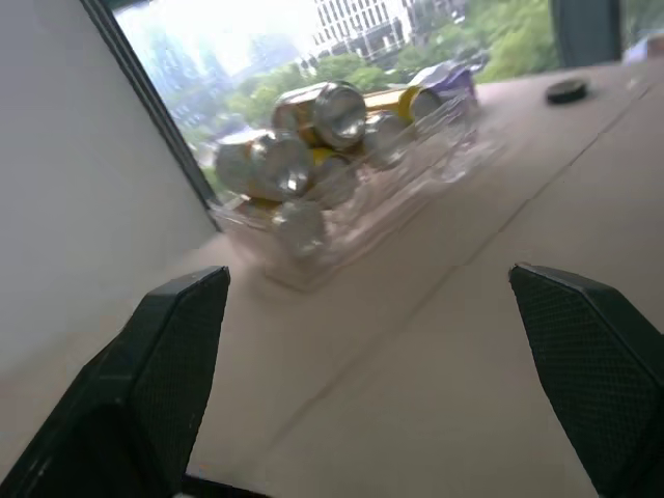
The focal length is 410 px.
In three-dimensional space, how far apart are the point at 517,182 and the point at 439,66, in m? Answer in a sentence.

Between the point at 517,182 and the point at 439,66, the distance is 0.273 metres.

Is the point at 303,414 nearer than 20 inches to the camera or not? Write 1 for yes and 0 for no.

1

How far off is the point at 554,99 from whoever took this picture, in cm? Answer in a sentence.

The estimated depth of the point at 554,99 from the camera is 46.7 centimetres.

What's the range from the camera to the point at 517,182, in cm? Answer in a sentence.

The camera is separated from the point at 517,182 by 37.0 centimetres.

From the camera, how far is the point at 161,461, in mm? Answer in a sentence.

Along the camera's viewing axis, the point at 161,461 is 63 millimetres out.

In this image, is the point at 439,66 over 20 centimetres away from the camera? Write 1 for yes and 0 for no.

1

